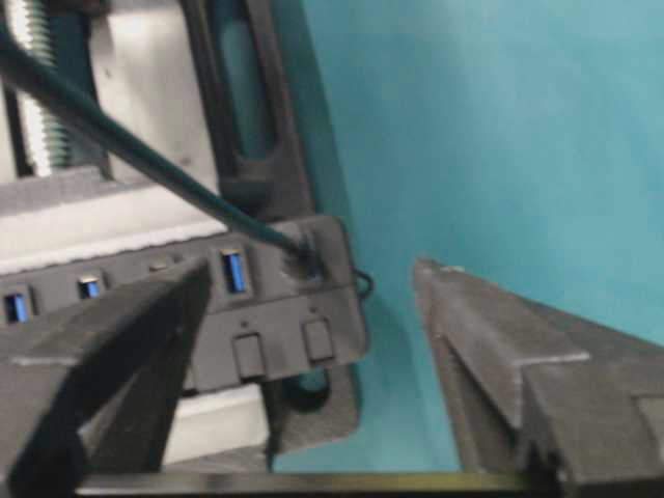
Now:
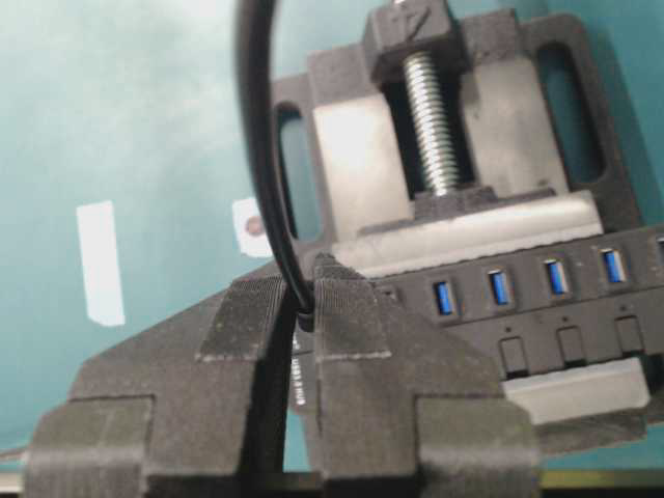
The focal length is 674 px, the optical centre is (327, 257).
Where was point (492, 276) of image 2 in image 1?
[85, 286]
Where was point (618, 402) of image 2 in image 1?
[232, 439]
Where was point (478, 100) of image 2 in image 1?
[113, 53]
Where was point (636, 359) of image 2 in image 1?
[256, 386]
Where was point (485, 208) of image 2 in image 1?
[87, 196]
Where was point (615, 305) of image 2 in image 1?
[235, 320]
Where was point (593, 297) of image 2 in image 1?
[209, 311]
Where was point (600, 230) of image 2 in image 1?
[224, 227]
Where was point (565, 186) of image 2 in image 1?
[213, 166]
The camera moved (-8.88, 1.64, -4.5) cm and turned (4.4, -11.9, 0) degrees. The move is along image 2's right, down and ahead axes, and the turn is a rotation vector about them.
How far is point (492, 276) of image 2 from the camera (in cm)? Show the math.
In image 1: (85, 286)
Lens distortion: small
Without the rotation = (85, 286) rotated by (-4.4, 11.9, 0) degrees = (233, 336)
Disparity in x = 233 − 492 = -259 px
Pixels from centre = 233 − 327 = -94 px
Depth = (focal length × move right − pixels from centre × move ahead) / disparity = (674 × (-8.88) − (-94) × (-4.5)) / (-259) = (-5985.12 − 423) / (-259) = -6408.12 / (-259) = 24.7 cm
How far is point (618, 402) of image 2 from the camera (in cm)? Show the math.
In image 1: (232, 439)
Lens distortion: small
Without the rotation = (232, 439) rotated by (-4.4, 11.9, 0) degrees = (372, 494)
Disparity in x = 372 − 618 = -246 px
Pixels from centre = 372 − 327 = 45 px
Depth = (focal length × move right − pixels from centre × move ahead) / disparity = (674 × (-8.88) − 45 × (-4.5)) / (-246) = (-5985.12 − (-202.5)) / (-246) = -5782.62 / (-246) = 23.5 cm
